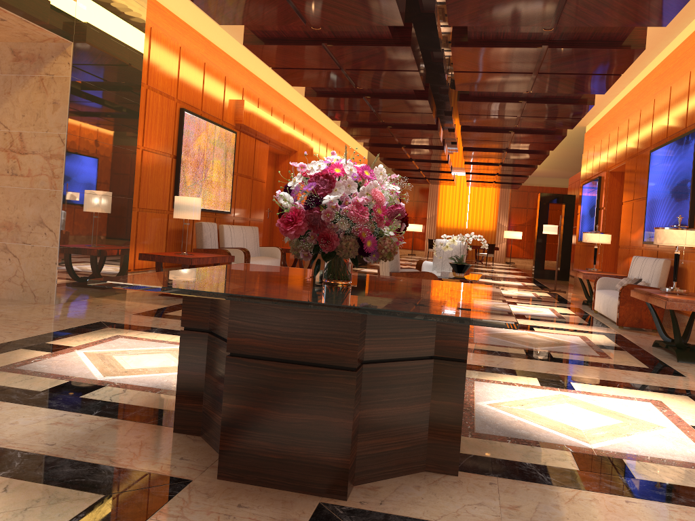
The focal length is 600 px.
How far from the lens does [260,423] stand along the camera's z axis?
231cm

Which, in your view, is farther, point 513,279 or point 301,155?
point 513,279

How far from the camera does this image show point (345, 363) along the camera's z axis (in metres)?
2.24

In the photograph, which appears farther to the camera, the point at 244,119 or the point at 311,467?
the point at 244,119

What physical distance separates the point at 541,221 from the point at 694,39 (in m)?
9.85

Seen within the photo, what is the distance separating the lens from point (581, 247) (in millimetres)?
14796

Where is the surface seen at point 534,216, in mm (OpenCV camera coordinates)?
(8902, -939, 28633)

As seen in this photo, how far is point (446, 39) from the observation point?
9599mm

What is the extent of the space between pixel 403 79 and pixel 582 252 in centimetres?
807

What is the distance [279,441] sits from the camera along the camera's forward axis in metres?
2.29

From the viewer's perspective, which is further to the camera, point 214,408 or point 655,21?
point 655,21

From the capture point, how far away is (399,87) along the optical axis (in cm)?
940

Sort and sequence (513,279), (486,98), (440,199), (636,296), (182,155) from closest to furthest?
(636,296) → (182,155) → (486,98) → (513,279) → (440,199)

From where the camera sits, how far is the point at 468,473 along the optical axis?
102 inches

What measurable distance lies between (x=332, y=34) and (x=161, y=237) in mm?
3638

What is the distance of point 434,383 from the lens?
8.43 ft

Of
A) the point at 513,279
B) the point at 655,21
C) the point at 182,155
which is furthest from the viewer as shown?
the point at 513,279

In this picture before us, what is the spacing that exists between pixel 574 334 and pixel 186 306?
5410 mm

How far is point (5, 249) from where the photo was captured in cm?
642

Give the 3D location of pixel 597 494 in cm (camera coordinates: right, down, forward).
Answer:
(103, 106, 247)

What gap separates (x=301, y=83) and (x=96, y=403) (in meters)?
7.29

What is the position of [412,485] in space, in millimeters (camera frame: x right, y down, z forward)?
(264, 1004, 2424)

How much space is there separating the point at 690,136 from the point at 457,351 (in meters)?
6.59
